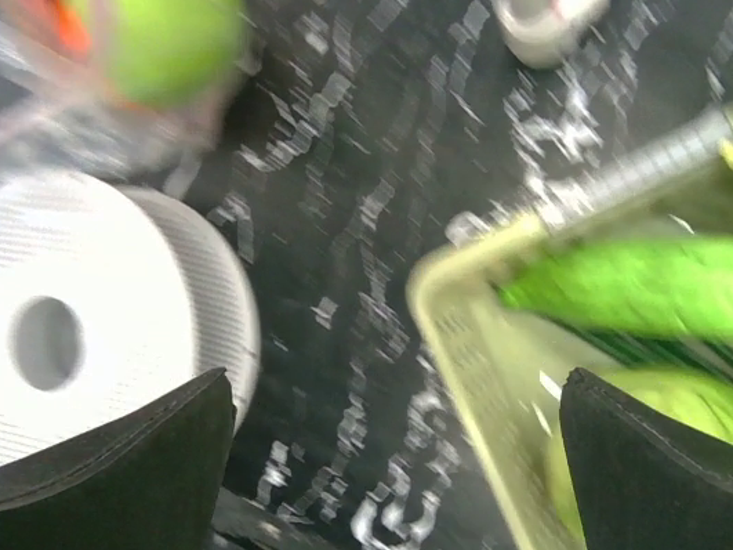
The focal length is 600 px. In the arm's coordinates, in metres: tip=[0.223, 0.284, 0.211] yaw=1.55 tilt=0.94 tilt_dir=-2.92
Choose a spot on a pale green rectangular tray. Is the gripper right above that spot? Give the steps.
Pale green rectangular tray: at (505, 354)
Where the gripper would land: (499, 347)
Offset right in the picture: about 0.004 m
Offset up in the picture: about -0.004 m
Picture right, in the arm's axes = (cos(yaw), sin(yaw)) = (cos(1.55), sin(1.55)) = (0.021, 1.000)
Picture up, in the arm's axes = (-sin(yaw), cos(yaw)) = (-1.000, 0.021)
Move = offset right * picture right + offset up * picture up = 0.004 * (0.021, 1.000) + (-0.004) * (-1.000, 0.021) = (0.004, 0.004) m
Target = tip + move = (0.223, 0.284) + (0.004, 0.004) = (0.227, 0.288) m
Distance to move = sqrt(0.004^2 + 0.004^2) = 0.006 m
Lined up (within 0.02 m)? 0.006 < 0.02, so yes
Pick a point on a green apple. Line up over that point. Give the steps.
Green apple: at (176, 29)
Where the gripper would land: (499, 347)
Offset right in the picture: about -0.117 m
Offset up in the picture: about 0.137 m
Picture right, in the arm's axes = (cos(yaw), sin(yaw)) = (cos(1.55), sin(1.55)) = (0.021, 1.000)
Picture up, in the arm's axes = (-sin(yaw), cos(yaw)) = (-1.000, 0.021)
Move = offset right * picture right + offset up * picture up = -0.117 * (0.021, 1.000) + 0.137 * (-1.000, 0.021) = (-0.139, -0.114) m
Target = tip + move = (0.223, 0.284) + (-0.139, -0.114) = (0.084, 0.170) m
Distance to move = sqrt((-0.139)^2 + (-0.114)^2) = 0.180 m
Lined up to begin with (within 0.02 m)? 0.180 >= 0.02, so no
